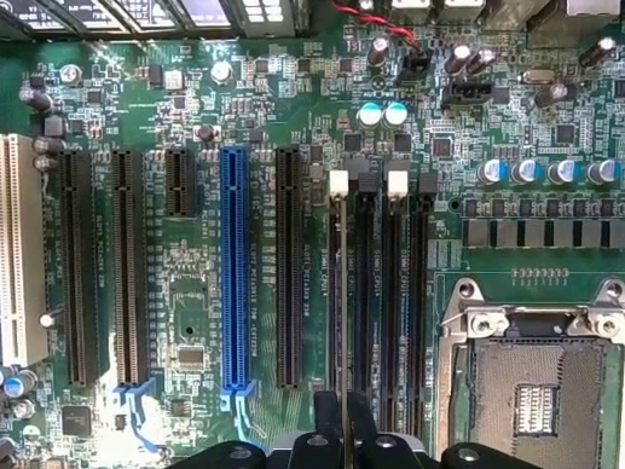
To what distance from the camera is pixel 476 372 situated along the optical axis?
0.181 metres

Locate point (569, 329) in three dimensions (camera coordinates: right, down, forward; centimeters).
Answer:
(9.8, 3.6, 18.0)

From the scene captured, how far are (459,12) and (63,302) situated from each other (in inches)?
7.07

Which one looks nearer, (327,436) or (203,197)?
(327,436)

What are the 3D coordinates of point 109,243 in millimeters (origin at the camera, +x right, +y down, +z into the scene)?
(-80, 4, 185)

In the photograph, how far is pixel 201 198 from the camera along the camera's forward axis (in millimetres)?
185

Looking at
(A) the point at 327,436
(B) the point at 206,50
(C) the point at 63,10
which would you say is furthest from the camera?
(B) the point at 206,50

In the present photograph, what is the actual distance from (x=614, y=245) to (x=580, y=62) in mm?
69

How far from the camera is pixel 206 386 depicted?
7.31 inches

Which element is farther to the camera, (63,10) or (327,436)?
(63,10)

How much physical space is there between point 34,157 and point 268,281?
10.0cm

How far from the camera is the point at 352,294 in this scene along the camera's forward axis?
0.182 meters

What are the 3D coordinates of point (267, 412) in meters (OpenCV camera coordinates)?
(-0.018, 0.071, 0.185)

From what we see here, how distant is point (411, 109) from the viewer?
18.2cm

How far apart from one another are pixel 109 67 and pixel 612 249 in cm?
20.4

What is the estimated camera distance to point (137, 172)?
0.591 ft

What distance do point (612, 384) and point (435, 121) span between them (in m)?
0.122

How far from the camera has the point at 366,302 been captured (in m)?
0.181

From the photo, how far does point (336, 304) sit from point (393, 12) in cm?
10.6

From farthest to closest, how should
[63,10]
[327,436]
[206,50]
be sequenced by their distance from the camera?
[206,50] → [63,10] → [327,436]

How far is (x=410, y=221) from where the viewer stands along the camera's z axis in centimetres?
18.0

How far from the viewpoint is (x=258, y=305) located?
0.185m
